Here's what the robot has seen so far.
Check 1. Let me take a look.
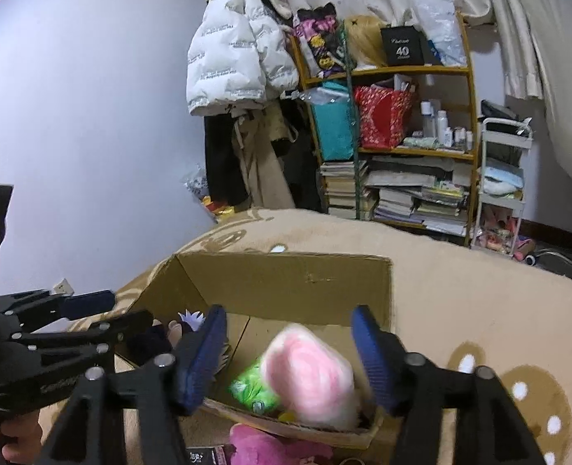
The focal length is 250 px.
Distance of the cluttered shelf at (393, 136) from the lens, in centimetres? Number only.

88.3

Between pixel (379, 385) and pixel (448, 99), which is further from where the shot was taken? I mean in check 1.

pixel (448, 99)

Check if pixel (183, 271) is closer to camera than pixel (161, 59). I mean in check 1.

Yes

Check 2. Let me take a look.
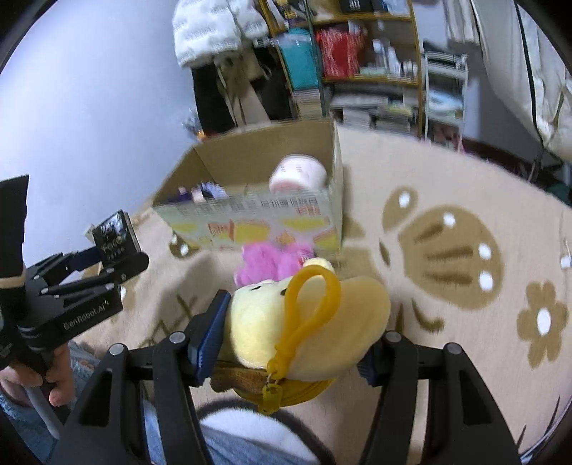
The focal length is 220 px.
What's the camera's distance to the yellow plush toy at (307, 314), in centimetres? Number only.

8.1

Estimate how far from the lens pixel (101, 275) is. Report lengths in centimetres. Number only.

12.2

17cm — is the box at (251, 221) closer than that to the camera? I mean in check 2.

No

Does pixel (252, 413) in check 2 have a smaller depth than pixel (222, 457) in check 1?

No

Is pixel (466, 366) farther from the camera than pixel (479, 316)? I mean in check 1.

No

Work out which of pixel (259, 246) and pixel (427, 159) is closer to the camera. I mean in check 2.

pixel (259, 246)

